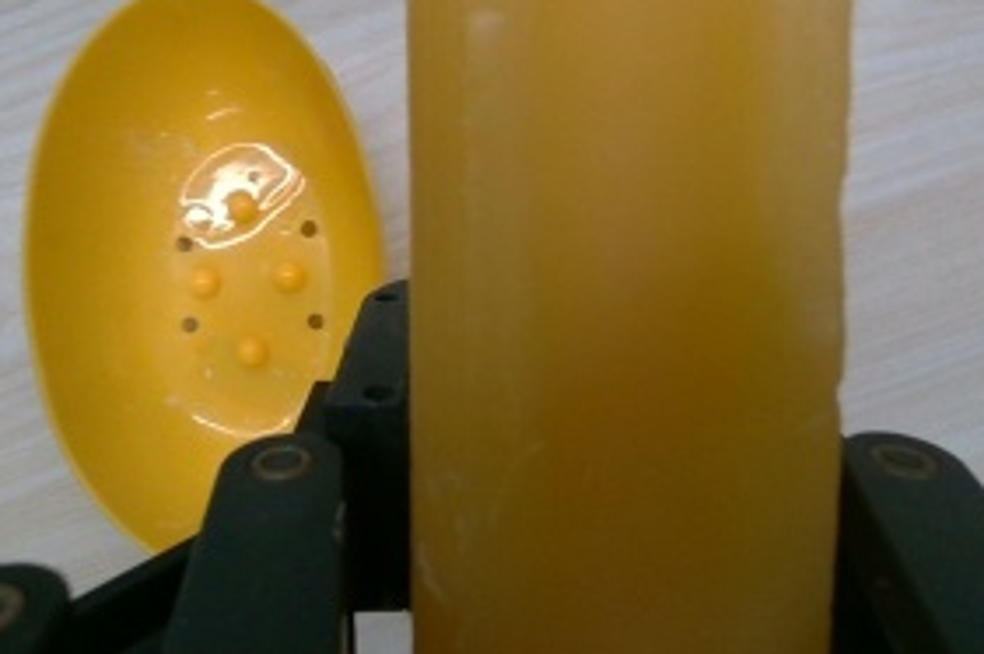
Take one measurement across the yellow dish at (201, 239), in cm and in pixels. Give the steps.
Real size ≈ 9.5 cm
Opposite edges: (43, 392), (332, 82)
Size in pixels = √((332 − 43)² + (392 − 82)²) = 424 px
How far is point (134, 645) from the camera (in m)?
0.067
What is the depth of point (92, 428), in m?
0.164
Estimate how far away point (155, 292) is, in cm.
18.8
